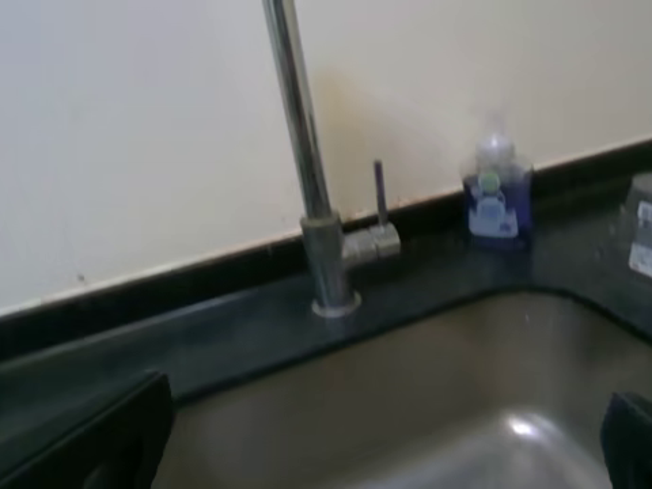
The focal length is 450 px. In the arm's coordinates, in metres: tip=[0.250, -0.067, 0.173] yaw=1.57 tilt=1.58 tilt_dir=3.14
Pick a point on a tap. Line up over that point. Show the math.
Tap: at (338, 251)
Where the gripper would land: below the image
Offset right in the image: about -0.073 m
Offset up in the image: about 0.303 m
Image right, in the arm's axes = (cos(yaw), sin(yaw)) = (cos(1.57), sin(1.57)) = (0.001, 1.000)
Image up, in the arm's axes = (-sin(yaw), cos(yaw)) = (-1.000, 0.001)
Move = offset right * image right + offset up * image up = -0.073 * (0.001, 1.000) + 0.303 * (-1.000, 0.001) = (-0.303, -0.073) m
Goal = tip + move = (0.250, -0.067) + (-0.303, -0.073) = (-0.053, -0.140) m
Distance to move = sqrt((-0.303)^2 + (-0.073)^2) = 0.312 m
Lined up before moving (within 0.02 m)? 0.312 >= 0.02, so no
